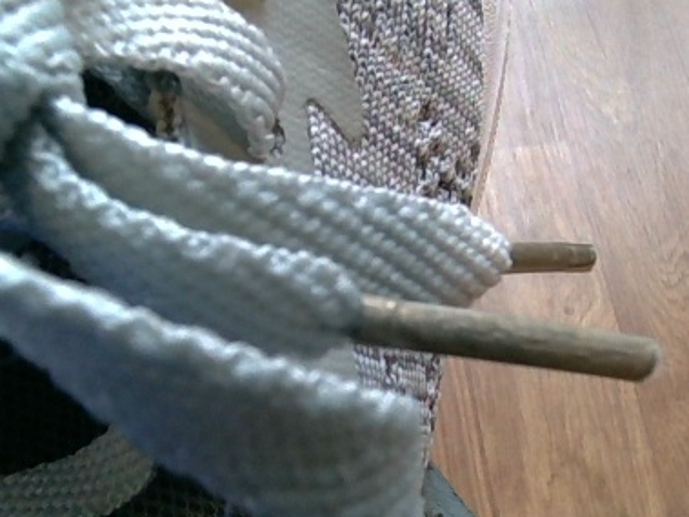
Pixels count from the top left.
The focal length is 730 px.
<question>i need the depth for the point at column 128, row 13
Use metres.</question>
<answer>Approx. 0.070 metres.</answer>
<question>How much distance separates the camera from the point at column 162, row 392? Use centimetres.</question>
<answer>Approx. 6.0 centimetres.</answer>
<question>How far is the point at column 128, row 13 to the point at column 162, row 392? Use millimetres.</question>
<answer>Approx. 36 millimetres.</answer>
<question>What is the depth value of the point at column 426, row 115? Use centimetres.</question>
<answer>Approx. 10.0 centimetres.</answer>
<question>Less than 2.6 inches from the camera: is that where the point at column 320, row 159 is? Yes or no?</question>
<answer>No.</answer>
